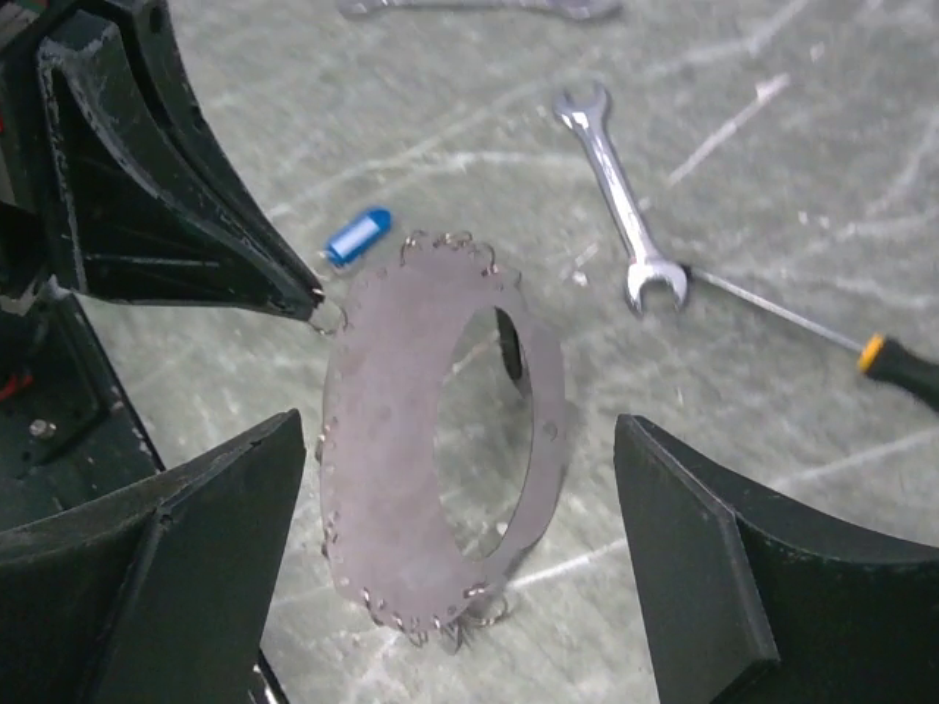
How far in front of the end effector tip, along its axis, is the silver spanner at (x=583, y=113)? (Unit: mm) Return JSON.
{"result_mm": 289}

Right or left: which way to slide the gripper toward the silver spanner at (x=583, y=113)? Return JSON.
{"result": "right"}

